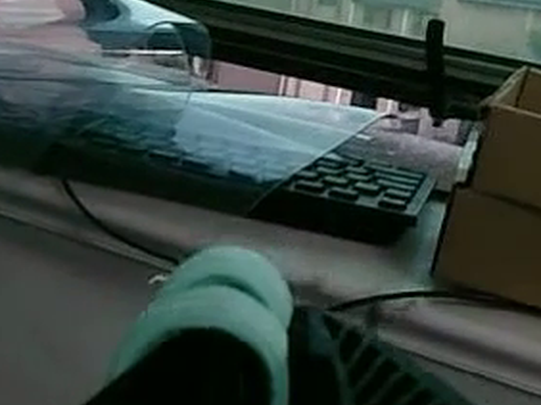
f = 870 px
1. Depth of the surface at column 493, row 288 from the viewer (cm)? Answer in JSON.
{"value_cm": 38.6}
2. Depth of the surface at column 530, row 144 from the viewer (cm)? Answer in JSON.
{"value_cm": 35.6}
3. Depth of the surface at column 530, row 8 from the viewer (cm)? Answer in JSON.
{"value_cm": 62.9}
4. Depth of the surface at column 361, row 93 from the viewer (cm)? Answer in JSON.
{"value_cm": 64.5}
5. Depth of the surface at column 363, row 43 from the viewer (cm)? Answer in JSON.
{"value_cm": 64.4}
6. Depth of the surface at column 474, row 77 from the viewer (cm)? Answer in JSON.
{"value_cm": 61.3}
